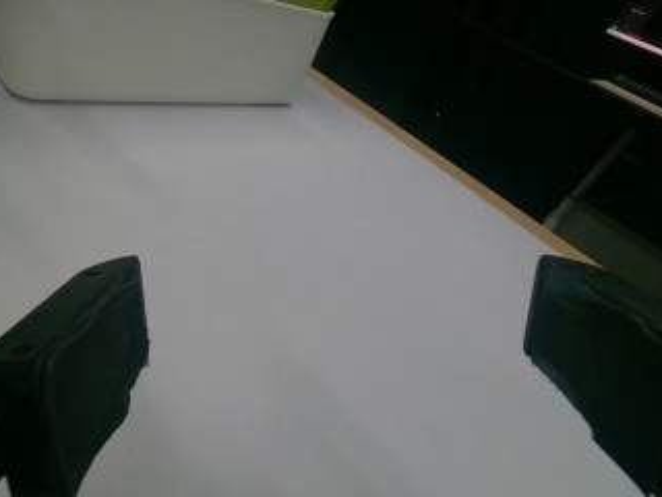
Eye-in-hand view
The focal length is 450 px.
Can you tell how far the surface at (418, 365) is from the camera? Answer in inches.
9.6 inches
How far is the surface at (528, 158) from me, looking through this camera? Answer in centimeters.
183.1 centimeters
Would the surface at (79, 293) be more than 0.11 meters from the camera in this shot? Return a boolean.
false
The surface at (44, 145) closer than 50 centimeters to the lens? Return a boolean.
true
